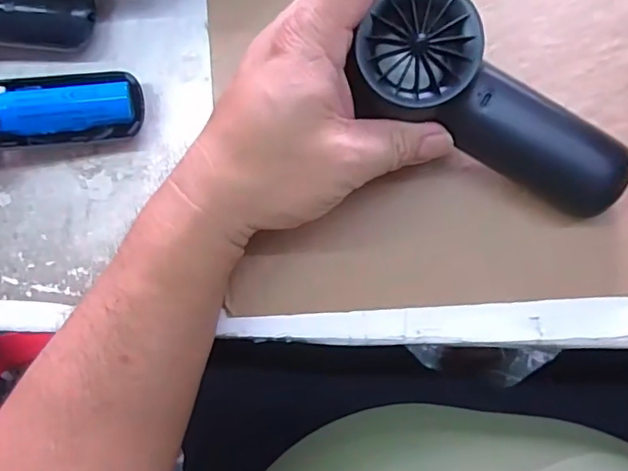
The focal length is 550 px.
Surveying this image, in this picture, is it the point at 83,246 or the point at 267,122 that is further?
the point at 83,246

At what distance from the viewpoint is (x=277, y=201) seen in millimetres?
255

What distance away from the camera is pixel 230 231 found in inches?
10.24

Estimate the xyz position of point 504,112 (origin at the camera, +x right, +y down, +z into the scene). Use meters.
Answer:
(0.088, -0.057, 0.275)

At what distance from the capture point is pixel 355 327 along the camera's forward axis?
0.304 meters

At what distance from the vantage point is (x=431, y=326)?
303 mm

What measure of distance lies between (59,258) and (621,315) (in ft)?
1.030

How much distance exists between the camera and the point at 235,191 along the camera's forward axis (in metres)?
0.251

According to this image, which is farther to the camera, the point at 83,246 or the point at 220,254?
the point at 83,246

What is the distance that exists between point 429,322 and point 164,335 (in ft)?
0.467

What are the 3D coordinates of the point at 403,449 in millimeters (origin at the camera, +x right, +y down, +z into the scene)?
(56, 137, 346)

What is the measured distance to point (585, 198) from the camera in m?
0.285

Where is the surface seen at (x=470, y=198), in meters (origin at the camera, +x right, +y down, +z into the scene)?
(0.082, -0.019, 0.307)

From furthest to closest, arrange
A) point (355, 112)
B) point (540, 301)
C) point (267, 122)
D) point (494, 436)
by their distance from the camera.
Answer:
point (494, 436), point (540, 301), point (355, 112), point (267, 122)

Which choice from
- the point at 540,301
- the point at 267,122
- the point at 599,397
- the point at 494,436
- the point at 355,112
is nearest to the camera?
the point at 267,122

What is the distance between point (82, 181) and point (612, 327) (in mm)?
305

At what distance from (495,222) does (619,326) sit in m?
0.082

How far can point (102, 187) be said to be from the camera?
0.323 meters

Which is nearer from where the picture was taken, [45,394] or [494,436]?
[45,394]

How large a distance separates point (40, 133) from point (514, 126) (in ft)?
0.825

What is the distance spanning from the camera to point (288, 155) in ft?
0.797

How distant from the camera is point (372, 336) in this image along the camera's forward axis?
0.304 metres

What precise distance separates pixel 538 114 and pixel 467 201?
5.4 centimetres
